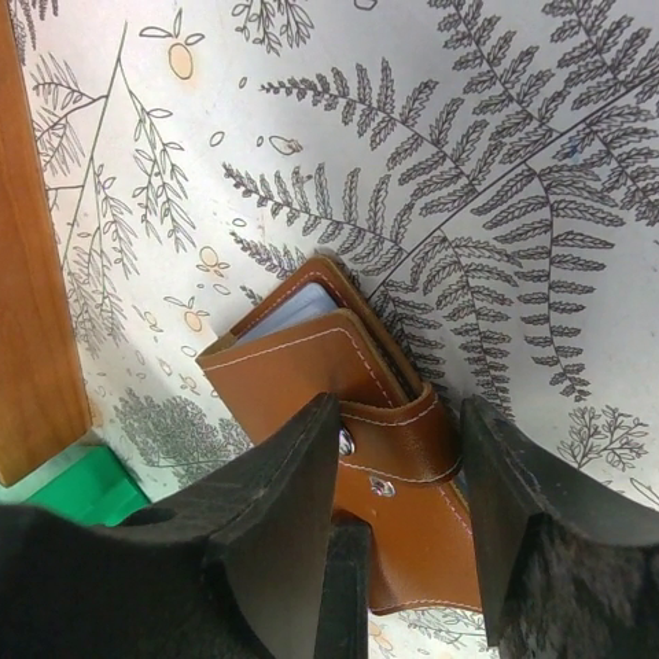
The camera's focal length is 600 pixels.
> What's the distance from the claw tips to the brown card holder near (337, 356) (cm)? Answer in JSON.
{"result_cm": 2.1}
